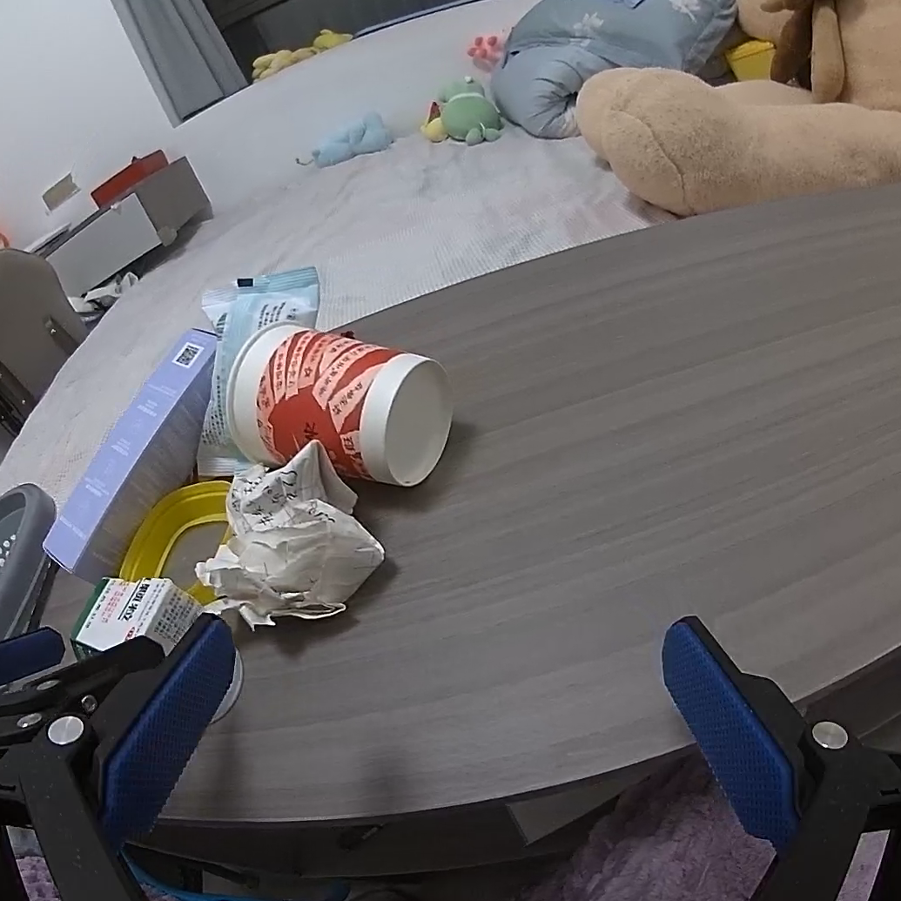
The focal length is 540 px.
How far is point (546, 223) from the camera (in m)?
0.64
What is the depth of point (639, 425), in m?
0.21
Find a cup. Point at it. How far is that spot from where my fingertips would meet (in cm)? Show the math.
Where the fingertips would meet: pixel (454, 616), depth: about 12.9 cm
Cup: pixel (337, 410), depth: about 20.0 cm
Forward = object depth - fingertip depth = 20.0 - 12.9 = 7.1 cm
Right of the fingertips: about -4.4 cm
Down from the fingertips: about -5.9 cm
Straight-line distance = sqrt(forward^2 + right^2 + down^2) = sqrt(7.1^2 + (-4.4)^2 + (-5.9)^2) = 10.2 cm
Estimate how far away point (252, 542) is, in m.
0.18
